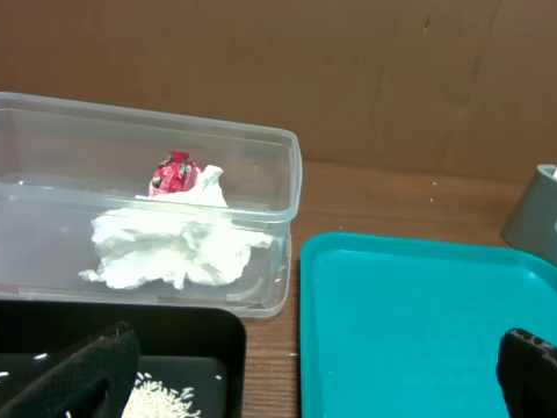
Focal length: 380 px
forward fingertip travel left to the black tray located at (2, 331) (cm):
11.2
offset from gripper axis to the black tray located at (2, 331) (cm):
20.6 to the left, 10.6 down
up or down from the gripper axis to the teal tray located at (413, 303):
down
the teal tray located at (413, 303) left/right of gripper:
right
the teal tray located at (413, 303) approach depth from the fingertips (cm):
21.5
